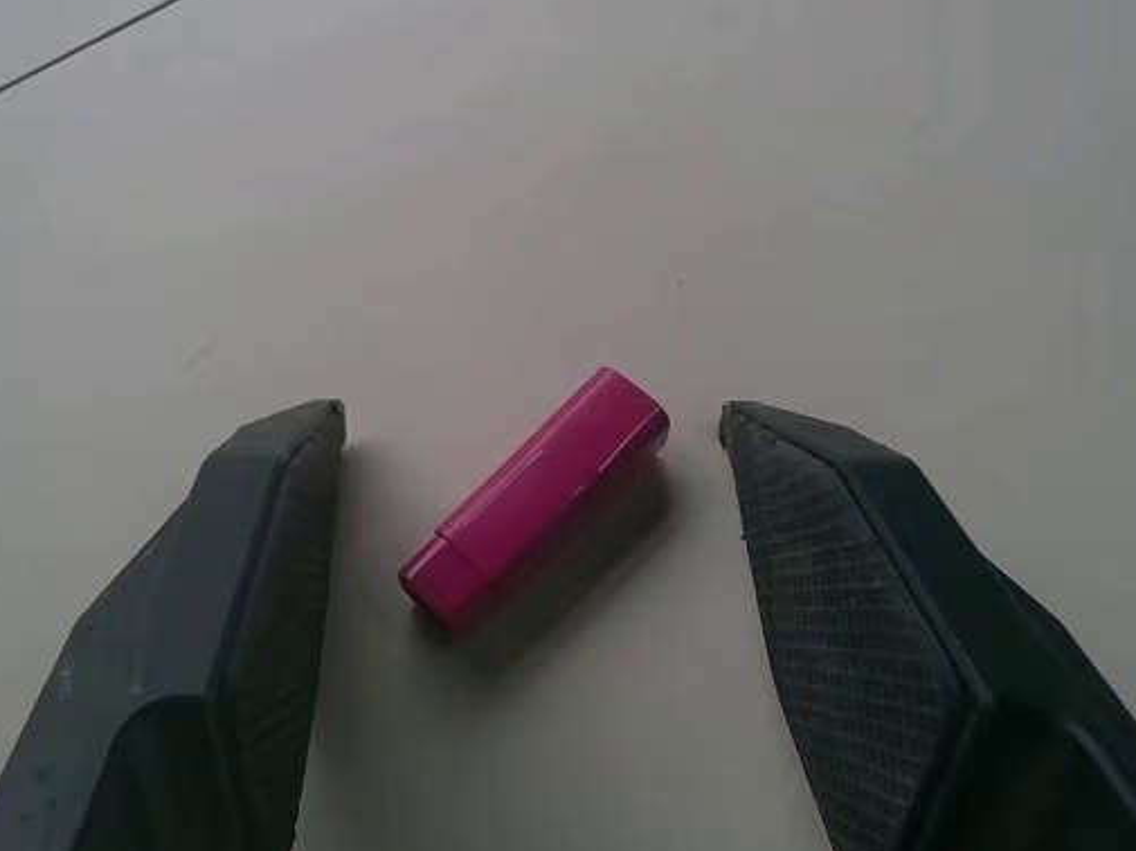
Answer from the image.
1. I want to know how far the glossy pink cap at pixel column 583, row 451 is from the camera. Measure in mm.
93 mm.
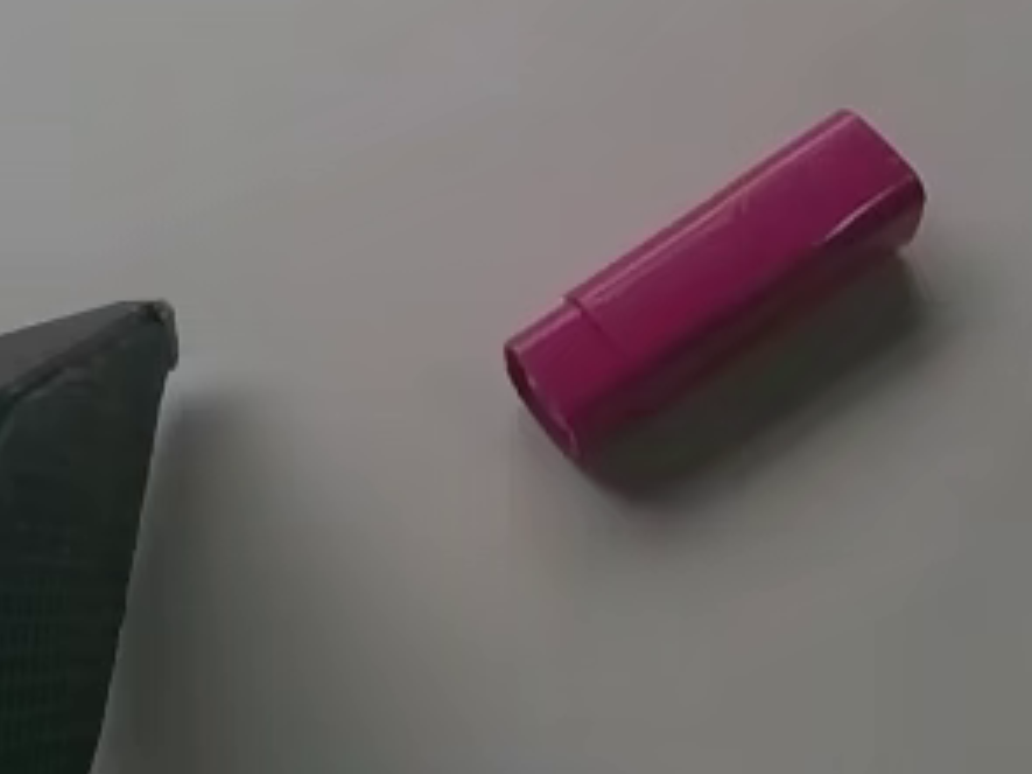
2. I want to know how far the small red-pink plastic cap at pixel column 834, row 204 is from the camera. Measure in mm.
100 mm.
